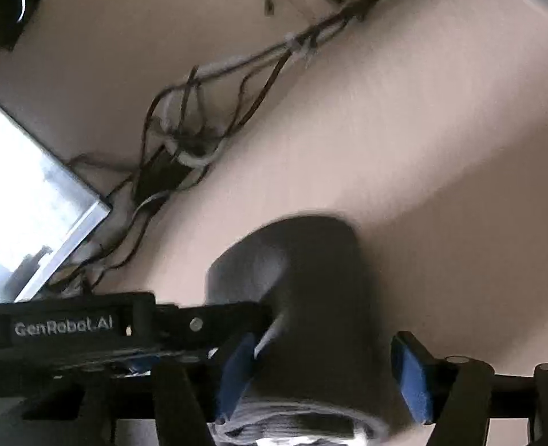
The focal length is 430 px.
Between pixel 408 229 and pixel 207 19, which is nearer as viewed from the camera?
pixel 408 229

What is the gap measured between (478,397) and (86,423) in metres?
0.074

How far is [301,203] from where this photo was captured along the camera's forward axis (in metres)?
0.310

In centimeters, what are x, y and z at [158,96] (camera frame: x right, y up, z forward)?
(-11.6, 12.5, 40.3)

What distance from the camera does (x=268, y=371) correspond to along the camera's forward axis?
130mm

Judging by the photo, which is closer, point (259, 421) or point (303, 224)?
point (259, 421)

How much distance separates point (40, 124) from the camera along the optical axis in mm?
521

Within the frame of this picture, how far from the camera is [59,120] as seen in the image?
0.517 meters

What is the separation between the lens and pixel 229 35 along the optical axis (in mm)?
436

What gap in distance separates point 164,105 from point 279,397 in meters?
0.392

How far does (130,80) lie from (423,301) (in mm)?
429

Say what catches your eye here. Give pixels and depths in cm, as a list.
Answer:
- garment [316,308]: 14.4 cm

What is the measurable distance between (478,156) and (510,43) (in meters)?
0.101

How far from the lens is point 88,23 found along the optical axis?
16.64 inches

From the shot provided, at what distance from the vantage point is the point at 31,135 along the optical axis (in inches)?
11.97

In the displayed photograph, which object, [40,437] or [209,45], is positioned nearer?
[40,437]

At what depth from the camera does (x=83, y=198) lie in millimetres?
339

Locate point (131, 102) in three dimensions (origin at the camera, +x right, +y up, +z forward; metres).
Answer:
(-0.178, 0.148, 0.496)
